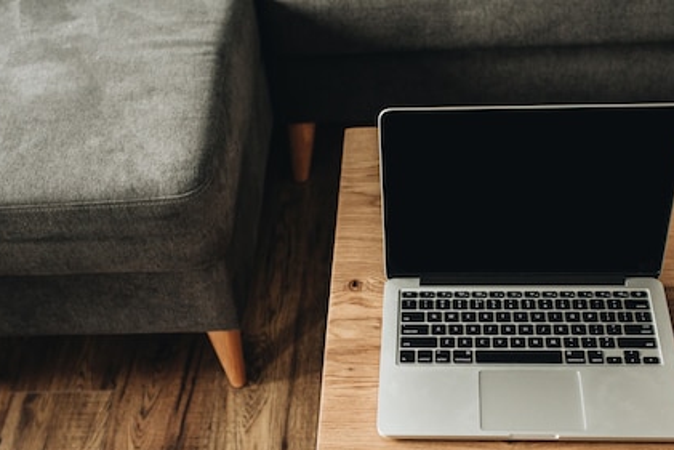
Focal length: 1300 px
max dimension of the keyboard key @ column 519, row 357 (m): 0.09
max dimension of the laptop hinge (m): 0.22
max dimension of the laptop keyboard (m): 0.28
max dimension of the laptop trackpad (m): 0.11
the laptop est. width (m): 0.29
